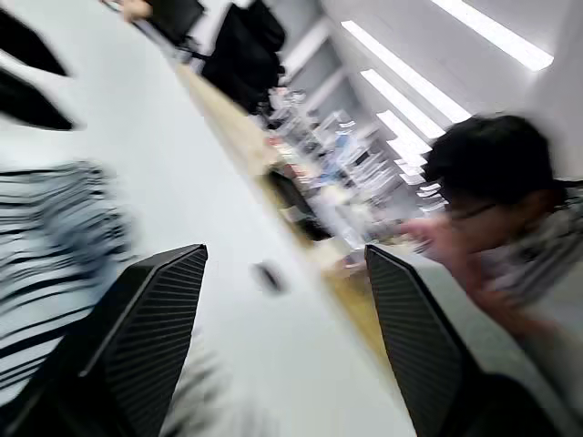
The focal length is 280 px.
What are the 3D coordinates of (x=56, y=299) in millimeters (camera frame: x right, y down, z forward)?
(-122, 34, 144)

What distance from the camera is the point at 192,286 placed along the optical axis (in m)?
0.094

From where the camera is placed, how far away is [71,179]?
198 mm

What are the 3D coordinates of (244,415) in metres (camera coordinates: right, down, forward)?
(-0.030, 0.121, 0.186)

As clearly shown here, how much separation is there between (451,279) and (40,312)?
0.583ft

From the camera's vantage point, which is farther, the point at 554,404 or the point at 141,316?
the point at 141,316

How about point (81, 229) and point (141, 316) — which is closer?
point (141, 316)

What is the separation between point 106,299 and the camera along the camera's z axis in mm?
62

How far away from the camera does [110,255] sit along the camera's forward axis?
18.1 cm

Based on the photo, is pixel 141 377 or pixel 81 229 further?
pixel 81 229

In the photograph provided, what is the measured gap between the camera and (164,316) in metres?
0.072

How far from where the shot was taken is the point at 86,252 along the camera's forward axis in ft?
0.562

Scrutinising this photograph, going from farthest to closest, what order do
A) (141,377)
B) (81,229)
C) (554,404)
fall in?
(81,229) > (141,377) > (554,404)

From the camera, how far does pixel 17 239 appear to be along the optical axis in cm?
14.9

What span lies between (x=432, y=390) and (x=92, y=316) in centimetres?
7.6

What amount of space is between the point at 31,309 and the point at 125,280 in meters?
0.112

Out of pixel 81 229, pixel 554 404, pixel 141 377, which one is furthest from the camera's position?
pixel 81 229

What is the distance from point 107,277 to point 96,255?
0.054 ft

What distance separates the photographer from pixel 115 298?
62 millimetres

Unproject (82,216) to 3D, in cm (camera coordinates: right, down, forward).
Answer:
(-13.8, -1.3, 18.4)

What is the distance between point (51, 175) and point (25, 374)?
13.7cm

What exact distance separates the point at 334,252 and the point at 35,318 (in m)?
0.555

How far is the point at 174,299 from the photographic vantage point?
0.259 ft
